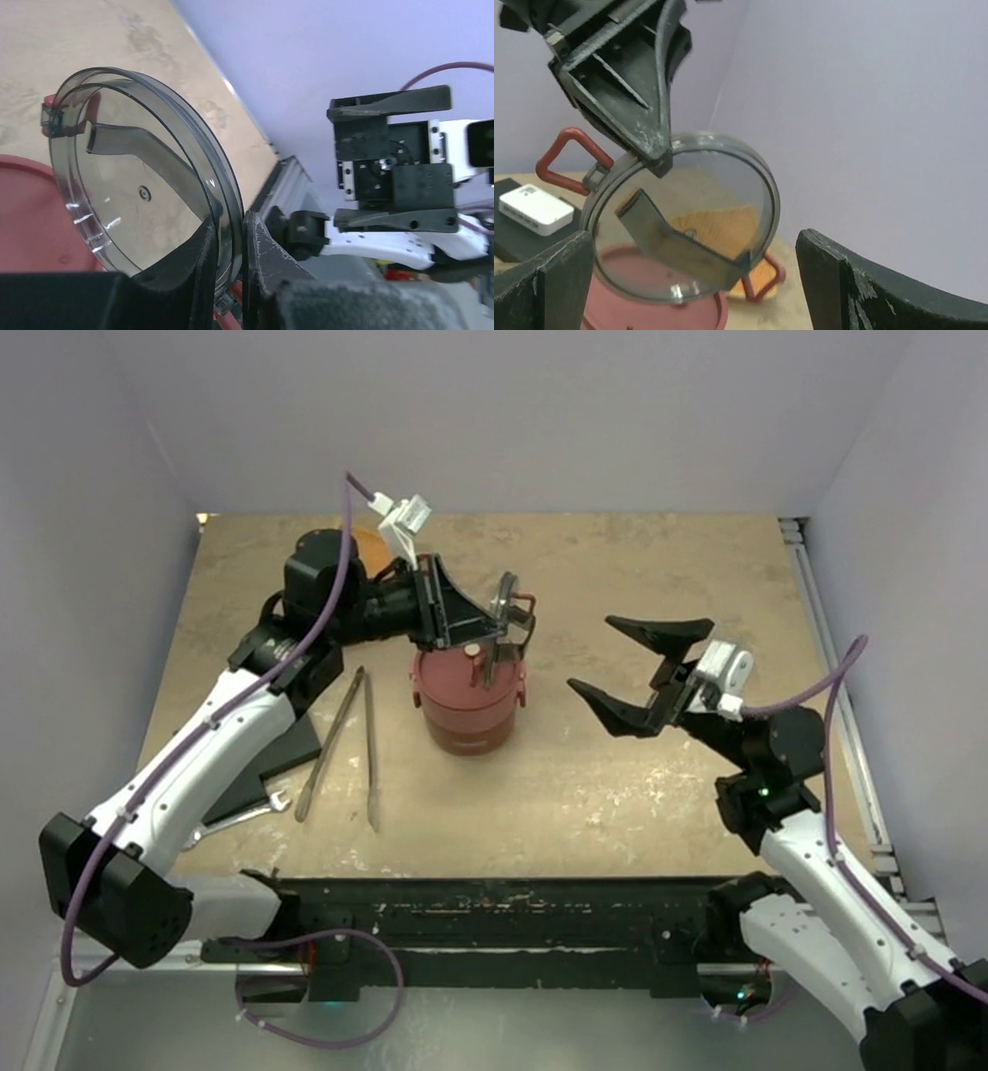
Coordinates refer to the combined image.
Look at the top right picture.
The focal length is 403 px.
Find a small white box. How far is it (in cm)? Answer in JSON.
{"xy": [538, 210], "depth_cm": 63.5}
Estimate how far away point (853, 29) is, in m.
0.721
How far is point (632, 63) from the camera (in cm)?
25.6
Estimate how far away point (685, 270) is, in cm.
26.7
